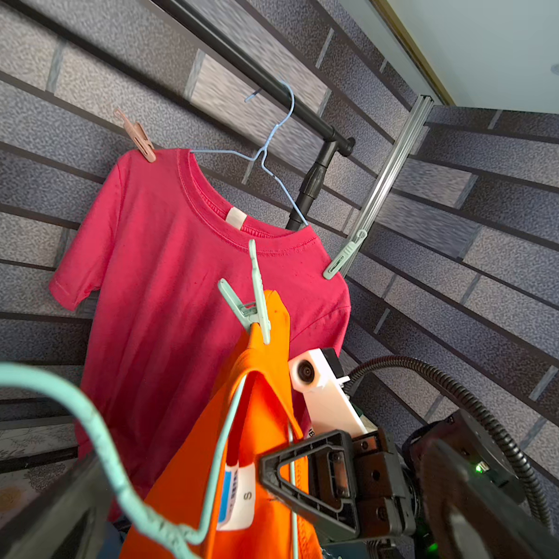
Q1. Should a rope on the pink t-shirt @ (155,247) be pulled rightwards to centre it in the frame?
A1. Yes.

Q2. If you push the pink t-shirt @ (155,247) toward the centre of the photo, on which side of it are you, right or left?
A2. Left.

